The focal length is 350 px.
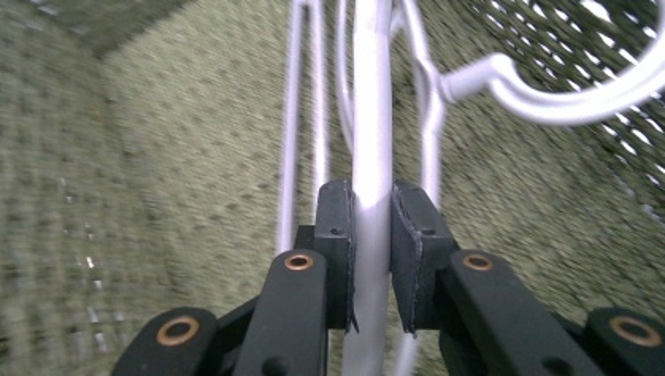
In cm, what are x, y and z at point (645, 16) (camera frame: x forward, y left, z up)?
(12.7, -11.6, 6.4)

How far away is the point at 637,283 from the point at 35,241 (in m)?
0.28

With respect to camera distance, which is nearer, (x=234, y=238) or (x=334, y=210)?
(x=334, y=210)

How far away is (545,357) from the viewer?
0.05 meters

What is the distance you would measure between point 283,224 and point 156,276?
0.08m

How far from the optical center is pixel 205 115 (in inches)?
9.86

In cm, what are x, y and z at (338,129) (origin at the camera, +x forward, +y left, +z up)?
(22.5, -0.4, 3.8)

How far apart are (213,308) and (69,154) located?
120 millimetres

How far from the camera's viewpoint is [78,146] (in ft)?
0.67

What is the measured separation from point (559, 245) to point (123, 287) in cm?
22.8

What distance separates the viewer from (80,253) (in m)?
0.16

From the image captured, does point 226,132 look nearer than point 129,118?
Yes

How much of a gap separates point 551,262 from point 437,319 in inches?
5.49

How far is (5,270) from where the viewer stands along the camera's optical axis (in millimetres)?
125

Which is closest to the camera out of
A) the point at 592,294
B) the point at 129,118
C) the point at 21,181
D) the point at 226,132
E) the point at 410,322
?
the point at 410,322

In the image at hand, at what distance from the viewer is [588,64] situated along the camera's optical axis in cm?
16.2

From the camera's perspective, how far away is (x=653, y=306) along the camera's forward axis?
0.542 ft

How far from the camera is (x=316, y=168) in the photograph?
0.22 metres

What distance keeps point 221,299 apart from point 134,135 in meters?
0.14

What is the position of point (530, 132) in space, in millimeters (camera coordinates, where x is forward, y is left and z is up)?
(200, -116, 32)

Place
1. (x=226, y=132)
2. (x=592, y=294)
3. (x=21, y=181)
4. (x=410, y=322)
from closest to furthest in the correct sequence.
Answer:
(x=410, y=322), (x=21, y=181), (x=592, y=294), (x=226, y=132)

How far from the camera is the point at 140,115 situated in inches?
10.35
